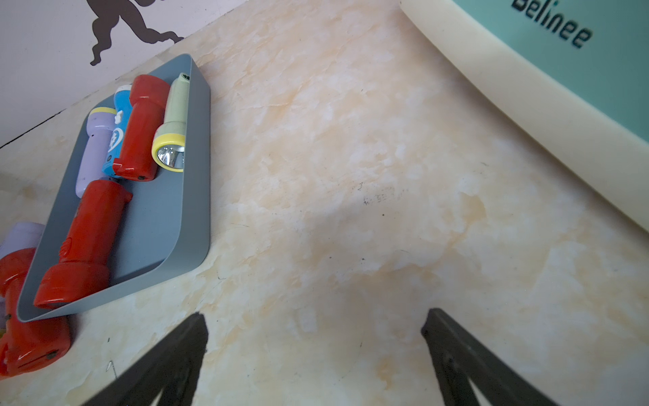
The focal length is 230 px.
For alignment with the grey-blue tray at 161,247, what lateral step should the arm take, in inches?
Around 6.5 inches left.

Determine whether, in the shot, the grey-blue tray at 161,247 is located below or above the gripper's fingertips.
In the shot, the grey-blue tray at 161,247 is above the gripper's fingertips.

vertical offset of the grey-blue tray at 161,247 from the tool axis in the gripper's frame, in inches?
Shift 2.4 inches down.

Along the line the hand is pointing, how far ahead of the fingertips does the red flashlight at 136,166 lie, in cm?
The red flashlight at 136,166: 18.1 centimeters.

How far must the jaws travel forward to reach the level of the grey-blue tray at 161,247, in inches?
The grey-blue tray at 161,247: 5.0 inches.

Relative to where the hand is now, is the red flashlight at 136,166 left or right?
Should be left.

